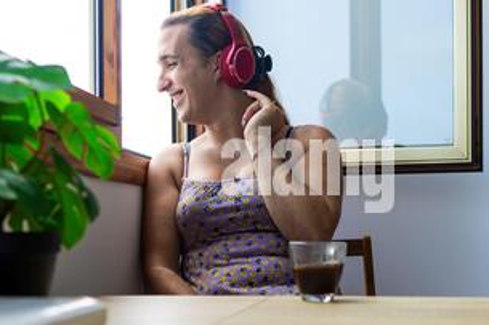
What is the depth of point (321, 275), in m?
1.048
